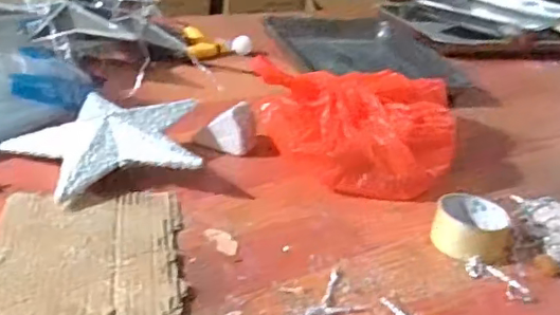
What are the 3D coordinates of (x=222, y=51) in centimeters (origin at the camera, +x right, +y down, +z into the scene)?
(-12.3, -22.8, 127.6)

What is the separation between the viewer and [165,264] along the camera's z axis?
0.60m

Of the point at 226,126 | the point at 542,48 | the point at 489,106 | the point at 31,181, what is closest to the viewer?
the point at 31,181

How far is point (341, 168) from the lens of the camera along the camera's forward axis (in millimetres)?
759

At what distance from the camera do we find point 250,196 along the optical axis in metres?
0.75

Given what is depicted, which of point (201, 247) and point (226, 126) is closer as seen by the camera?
point (201, 247)

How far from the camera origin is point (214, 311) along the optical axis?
1.814ft

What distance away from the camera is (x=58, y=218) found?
65.0 centimetres

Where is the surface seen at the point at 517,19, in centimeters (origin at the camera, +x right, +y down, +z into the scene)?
(69.7, -40.6, 175.9)

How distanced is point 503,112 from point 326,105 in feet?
1.70

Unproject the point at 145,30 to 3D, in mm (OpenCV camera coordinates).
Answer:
(-265, -251, 1168)

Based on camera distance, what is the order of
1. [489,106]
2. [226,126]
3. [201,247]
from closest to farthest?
[201,247] → [226,126] → [489,106]

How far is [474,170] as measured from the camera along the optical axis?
3.136 ft

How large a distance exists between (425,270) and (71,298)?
369 mm

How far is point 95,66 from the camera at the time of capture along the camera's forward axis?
3.479 feet

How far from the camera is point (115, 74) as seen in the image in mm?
1081

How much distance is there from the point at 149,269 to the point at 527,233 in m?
0.46

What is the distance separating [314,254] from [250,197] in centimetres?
13.6

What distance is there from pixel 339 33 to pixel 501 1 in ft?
2.18

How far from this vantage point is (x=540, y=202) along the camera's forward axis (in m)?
0.77

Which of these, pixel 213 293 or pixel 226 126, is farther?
pixel 226 126

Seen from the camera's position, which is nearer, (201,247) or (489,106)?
(201,247)

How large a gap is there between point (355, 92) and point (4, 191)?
462 mm
